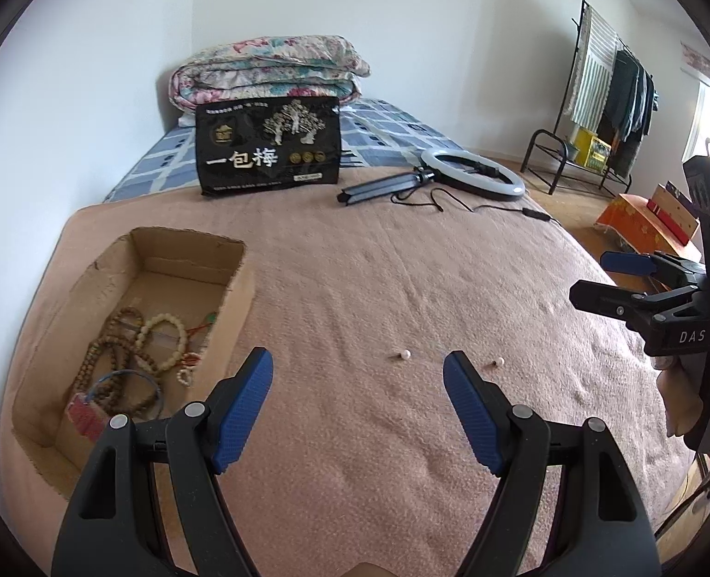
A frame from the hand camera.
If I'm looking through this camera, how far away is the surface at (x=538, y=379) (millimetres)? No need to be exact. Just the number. 233
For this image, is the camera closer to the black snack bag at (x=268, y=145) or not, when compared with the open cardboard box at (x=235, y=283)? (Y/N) N
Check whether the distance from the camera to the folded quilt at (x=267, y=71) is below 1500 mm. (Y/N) Y
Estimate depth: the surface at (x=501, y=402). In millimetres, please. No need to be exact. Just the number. 76
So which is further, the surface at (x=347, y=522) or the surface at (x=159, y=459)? surface at (x=347, y=522)
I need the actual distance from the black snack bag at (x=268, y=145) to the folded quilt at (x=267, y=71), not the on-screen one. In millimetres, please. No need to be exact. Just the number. 674
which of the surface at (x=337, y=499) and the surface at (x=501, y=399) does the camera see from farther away surface at (x=337, y=499)
